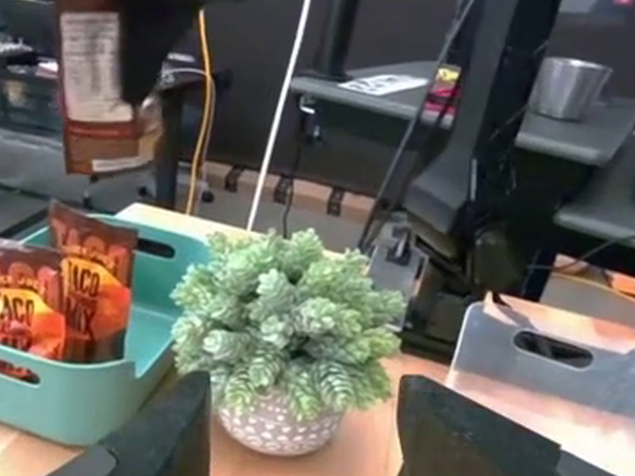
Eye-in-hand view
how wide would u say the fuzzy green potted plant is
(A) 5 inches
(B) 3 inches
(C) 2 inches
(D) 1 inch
(A)
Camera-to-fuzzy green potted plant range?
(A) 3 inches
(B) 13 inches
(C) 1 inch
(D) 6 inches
(B)
